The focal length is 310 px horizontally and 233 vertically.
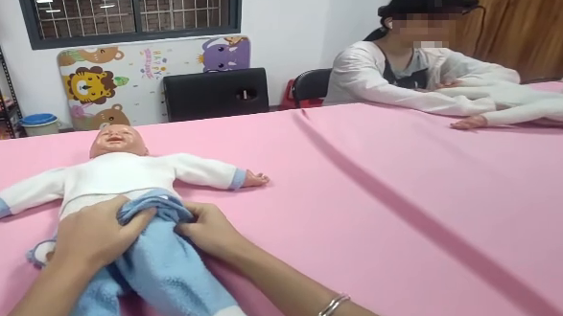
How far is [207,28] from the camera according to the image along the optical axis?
2395 mm

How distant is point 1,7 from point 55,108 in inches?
41.69

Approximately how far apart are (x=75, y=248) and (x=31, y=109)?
232.6 centimetres

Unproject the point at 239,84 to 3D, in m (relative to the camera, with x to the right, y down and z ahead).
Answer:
(-0.277, -0.773, 2.559)

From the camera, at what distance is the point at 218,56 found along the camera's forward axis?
2.446 m

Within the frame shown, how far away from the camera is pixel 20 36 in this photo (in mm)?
1524

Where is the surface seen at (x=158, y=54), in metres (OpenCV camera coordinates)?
(-0.810, -1.015, 2.087)

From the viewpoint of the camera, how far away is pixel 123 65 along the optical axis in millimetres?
1958

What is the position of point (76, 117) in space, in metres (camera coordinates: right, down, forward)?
(-1.500, -0.365, 2.051)

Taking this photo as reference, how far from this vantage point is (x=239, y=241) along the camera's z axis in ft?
1.222

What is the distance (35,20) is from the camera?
151.3cm

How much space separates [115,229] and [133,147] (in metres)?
0.251

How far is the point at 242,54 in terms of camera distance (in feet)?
8.590

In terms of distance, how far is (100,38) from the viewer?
1729 millimetres

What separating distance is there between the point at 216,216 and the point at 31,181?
31.1cm

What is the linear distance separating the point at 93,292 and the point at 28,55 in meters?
2.274

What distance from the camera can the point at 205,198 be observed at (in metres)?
0.534
